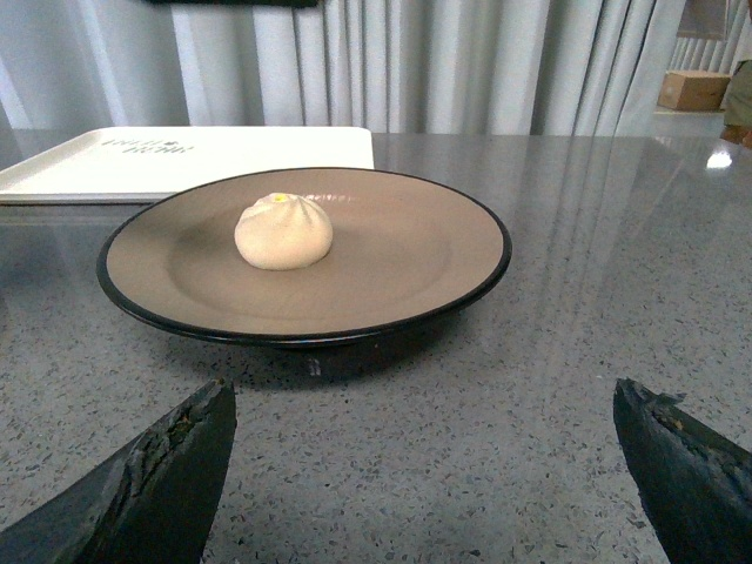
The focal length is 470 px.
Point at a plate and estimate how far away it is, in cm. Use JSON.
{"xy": [418, 249], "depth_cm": 29.5}
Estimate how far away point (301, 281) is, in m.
0.274
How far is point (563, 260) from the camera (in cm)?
34.2
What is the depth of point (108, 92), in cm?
67.9
